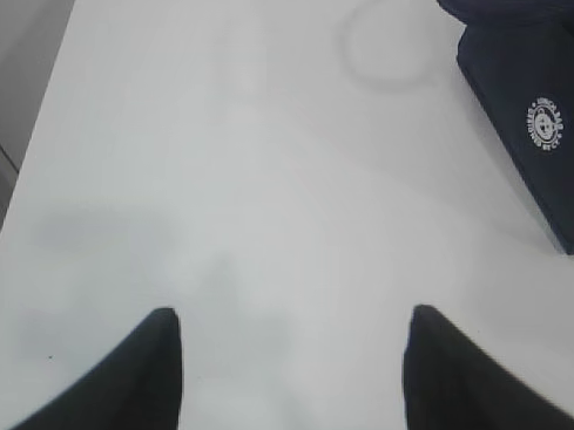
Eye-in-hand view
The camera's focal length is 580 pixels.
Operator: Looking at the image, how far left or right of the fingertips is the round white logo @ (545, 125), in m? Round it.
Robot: 0.16 meters to the right
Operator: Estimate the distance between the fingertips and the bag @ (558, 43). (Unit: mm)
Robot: 294 millimeters
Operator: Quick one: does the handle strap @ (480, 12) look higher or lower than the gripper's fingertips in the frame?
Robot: Higher
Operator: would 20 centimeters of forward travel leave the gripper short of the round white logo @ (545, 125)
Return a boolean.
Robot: True
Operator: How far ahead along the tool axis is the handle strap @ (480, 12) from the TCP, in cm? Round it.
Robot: 24 centimeters
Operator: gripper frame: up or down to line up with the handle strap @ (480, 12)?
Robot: Up
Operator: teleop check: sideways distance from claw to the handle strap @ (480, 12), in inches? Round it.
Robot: 4 inches to the right
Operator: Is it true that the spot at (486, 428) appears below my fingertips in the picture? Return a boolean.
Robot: True
